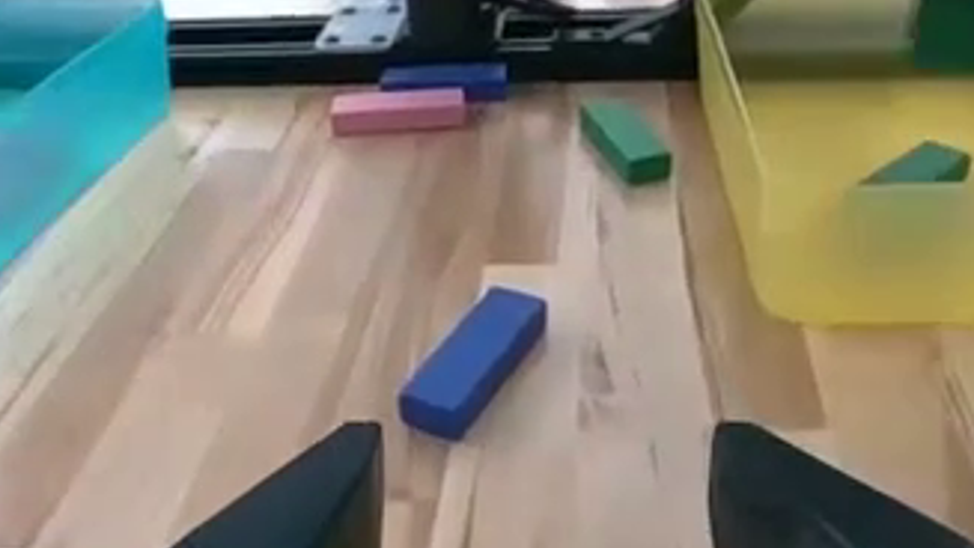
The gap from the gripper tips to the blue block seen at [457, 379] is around 9 in.
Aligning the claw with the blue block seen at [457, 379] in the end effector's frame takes 1 in left and 4 in down.
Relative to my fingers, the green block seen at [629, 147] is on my right.
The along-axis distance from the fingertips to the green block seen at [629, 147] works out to 15 in.
